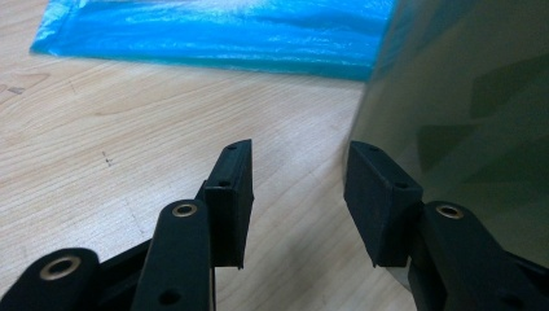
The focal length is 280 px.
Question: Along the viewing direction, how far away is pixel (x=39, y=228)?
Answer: 145 mm.

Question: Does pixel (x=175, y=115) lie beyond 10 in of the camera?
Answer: Nope.

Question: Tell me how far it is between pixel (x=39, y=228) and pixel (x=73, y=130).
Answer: 62 mm.

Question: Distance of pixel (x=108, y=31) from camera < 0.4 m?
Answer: Yep.

